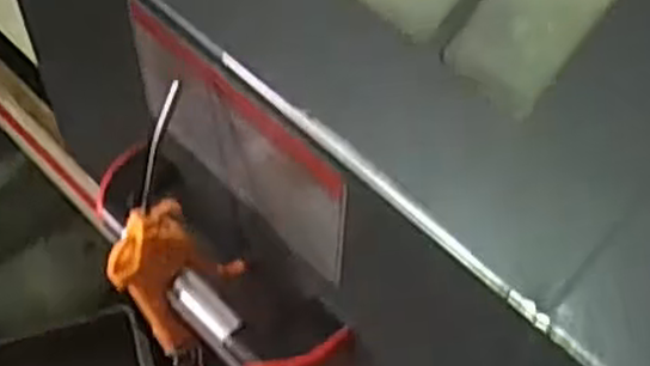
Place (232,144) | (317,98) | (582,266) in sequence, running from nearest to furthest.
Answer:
(582,266)
(317,98)
(232,144)

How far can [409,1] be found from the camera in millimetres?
470

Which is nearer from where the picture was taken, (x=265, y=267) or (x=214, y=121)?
(x=214, y=121)

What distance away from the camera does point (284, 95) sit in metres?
0.49

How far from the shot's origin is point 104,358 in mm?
1490

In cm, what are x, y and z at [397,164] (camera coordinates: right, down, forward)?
(3.7, -0.9, 45.7)

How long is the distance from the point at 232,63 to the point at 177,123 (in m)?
0.12

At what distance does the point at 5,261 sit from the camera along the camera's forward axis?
1718 millimetres

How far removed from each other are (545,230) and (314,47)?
0.522ft

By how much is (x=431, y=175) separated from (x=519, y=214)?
4.7 centimetres

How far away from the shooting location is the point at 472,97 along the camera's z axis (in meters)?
0.45

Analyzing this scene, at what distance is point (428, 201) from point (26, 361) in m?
1.19

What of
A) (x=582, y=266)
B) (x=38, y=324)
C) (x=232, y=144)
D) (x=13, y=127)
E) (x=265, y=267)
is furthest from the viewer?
(x=38, y=324)

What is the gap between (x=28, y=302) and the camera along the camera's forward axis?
5.562ft

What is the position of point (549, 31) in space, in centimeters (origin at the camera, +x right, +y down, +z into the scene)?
(10.8, -7.3, 43.5)

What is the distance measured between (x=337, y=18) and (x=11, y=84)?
2.056 feet

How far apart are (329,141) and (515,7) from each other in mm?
117

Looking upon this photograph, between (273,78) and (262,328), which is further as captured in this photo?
(262,328)

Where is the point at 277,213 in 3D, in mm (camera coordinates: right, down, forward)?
(-30, 19, 577)

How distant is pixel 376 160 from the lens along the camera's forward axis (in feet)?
1.52

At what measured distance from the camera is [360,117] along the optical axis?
0.47 m

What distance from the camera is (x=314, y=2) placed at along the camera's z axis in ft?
1.62

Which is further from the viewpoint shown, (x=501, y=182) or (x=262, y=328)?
(x=262, y=328)
